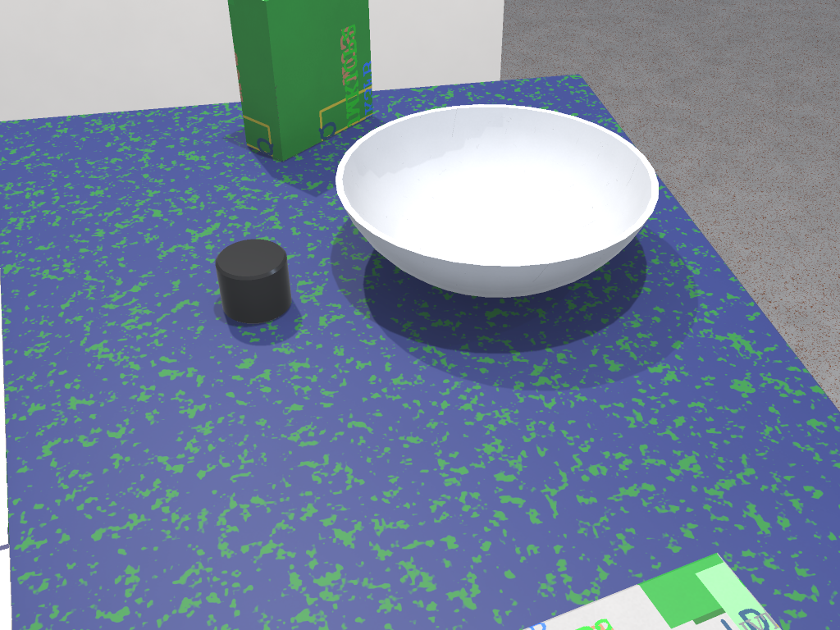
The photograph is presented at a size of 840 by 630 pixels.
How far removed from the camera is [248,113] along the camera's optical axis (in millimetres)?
512

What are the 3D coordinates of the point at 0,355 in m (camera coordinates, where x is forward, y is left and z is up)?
(0.384, 0.172, -0.017)

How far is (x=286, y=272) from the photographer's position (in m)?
0.399

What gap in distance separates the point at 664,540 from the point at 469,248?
0.177 m

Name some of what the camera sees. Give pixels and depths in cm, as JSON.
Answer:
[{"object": "bowl", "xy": [496, 197], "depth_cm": 47.1}]

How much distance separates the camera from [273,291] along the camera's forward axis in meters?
0.394

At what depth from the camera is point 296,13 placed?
477 millimetres

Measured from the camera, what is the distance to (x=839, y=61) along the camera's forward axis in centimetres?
224.5

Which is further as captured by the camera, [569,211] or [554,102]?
[554,102]

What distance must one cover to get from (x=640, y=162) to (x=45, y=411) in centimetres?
27.6

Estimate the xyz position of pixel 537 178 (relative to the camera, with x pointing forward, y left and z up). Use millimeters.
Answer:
(469, -59, 69)

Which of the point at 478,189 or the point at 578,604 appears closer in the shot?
the point at 578,604

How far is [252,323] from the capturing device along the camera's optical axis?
40.0 cm

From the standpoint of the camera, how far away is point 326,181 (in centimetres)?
49.6

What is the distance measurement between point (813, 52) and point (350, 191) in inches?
86.64

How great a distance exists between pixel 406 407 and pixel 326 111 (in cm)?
22.7

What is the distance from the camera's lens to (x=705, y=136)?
6.382 ft

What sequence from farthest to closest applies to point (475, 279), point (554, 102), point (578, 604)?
point (554, 102), point (475, 279), point (578, 604)
